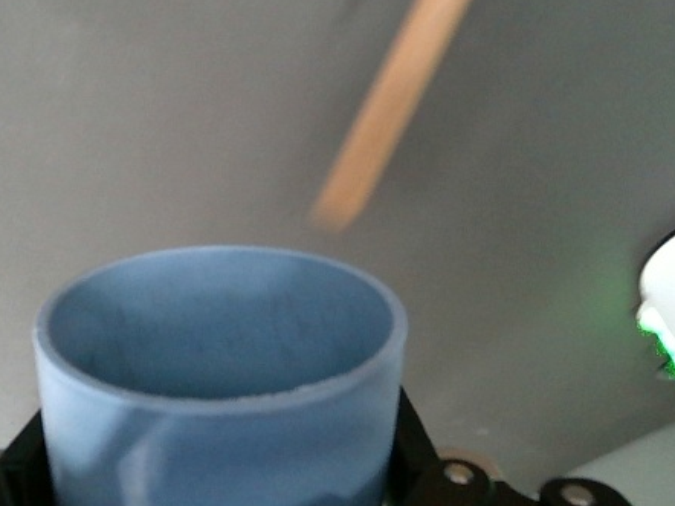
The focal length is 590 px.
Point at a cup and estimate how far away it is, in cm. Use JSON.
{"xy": [220, 381], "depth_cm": 16.4}
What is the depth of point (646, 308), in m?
0.598
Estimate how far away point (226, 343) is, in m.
0.162
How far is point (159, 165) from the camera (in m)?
0.560
